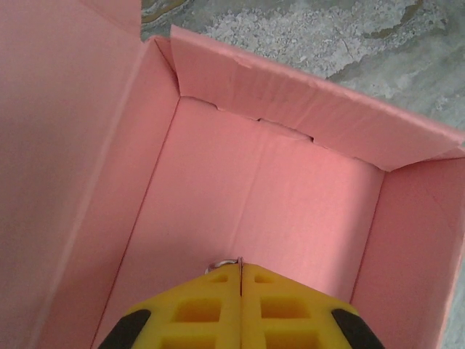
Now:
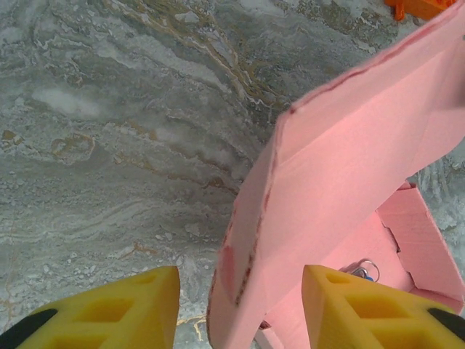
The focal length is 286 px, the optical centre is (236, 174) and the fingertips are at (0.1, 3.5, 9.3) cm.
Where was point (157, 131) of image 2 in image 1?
out of view
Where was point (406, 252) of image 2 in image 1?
[319, 134]
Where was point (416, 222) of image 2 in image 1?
[258, 87]
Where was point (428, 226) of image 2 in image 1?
[272, 79]
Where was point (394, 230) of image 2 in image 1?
[268, 115]
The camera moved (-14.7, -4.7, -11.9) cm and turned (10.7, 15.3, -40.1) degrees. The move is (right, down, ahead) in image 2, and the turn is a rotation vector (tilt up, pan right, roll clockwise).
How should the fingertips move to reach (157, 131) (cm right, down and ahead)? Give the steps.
In image 1: out of view, so can't triangulate
Estimated depth ≈ 17.9 cm
Right of the camera = (x - centre x) × depth / focal length = (157 - 236) × 17.9 / 286 = -4.9 cm
Down from the camera = (y - centre y) × depth / focal length = (131 - 174) × 17.9 / 286 = -2.7 cm
Offset = (right, down, depth) - fingertips = (-4.9, -2.7, 17.9) - (0.1, 3.5, 9.3) = (-5.0, -6.2, 8.6) cm
Between the fingers? no
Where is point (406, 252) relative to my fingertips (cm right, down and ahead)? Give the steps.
In image 1: (319, 134)
Lens distortion: small
Corrected for the turn = (319, 134) rotated by (-10.7, -15.3, 40.1) degrees = (234, 220)
Disparity in x = 234 - 406 = -172 px
Pixels from centre = 234 - 236 = -2 px
Depth = (focal length × move right - pixels from centre × move ahead) / disparity = (286 × (-14.7) - (-2) × (-11.9)) / (-172) = (-4204.2 - 23.8) / (-172) = -4228 / (-172) = 24.6 cm
Right of the camera ≈ 14.9 cm
Down from the camera ≈ 6.7 cm
Offset = (right, down, depth) - fingertips = (14.9, 6.7, 24.6) - (0.1, 3.5, 9.3) = (14.8, 3.2, 15.3) cm
Between the fingers? no
